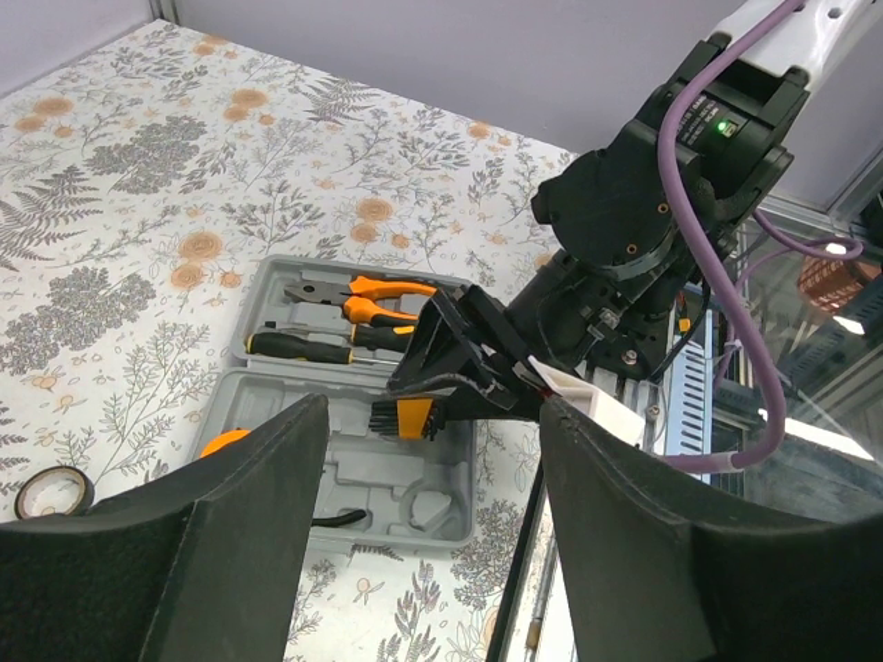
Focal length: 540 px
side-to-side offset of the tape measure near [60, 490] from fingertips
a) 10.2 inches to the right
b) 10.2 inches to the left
b
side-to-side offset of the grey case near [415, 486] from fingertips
0.7 inches to the left.
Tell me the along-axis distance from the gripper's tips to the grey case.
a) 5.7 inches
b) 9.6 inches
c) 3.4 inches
c
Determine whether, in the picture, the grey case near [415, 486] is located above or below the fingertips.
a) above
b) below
b
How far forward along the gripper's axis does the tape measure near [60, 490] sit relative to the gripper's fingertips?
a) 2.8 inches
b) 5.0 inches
a
